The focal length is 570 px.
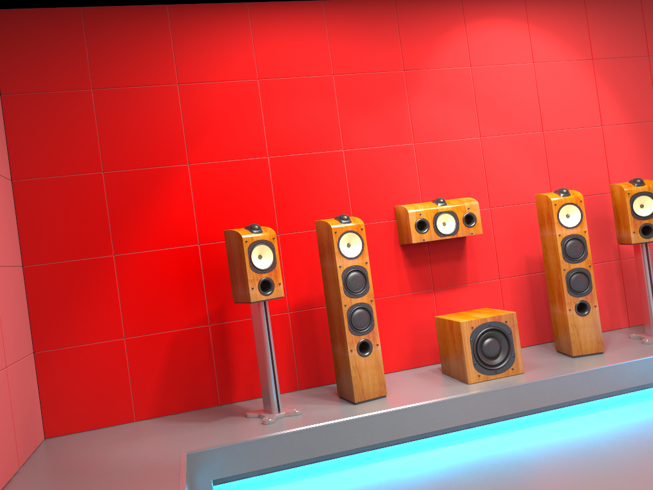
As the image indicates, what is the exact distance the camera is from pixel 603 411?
3.24 meters

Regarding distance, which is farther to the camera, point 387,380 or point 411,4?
point 411,4

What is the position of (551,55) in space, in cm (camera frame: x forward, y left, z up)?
(415, -164, 138)

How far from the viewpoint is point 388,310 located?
3.79 m

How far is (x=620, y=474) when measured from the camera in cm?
244

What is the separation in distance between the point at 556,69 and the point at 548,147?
0.58 metres

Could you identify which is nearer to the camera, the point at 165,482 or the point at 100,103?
the point at 165,482

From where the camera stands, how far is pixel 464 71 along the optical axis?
3.98 meters

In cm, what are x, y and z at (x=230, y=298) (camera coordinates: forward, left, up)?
(355, 59, -33)

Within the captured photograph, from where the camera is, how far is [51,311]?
10.9 feet

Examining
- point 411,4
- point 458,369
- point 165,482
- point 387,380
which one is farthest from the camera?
point 411,4

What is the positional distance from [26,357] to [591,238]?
3.79m

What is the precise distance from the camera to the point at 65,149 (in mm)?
3360

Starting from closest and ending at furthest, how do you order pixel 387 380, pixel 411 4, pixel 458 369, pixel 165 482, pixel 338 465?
pixel 165 482 < pixel 338 465 < pixel 458 369 < pixel 387 380 < pixel 411 4

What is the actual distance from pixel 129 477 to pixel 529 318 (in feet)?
9.22

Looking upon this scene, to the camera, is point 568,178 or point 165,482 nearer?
point 165,482

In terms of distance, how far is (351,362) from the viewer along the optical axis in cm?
313

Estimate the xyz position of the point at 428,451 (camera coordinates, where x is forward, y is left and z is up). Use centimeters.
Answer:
(299, -53, -108)

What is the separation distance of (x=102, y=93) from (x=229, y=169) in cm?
87

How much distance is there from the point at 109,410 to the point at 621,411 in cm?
293

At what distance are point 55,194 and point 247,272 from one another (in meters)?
1.29

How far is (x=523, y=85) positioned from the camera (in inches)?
161

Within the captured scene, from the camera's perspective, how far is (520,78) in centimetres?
409
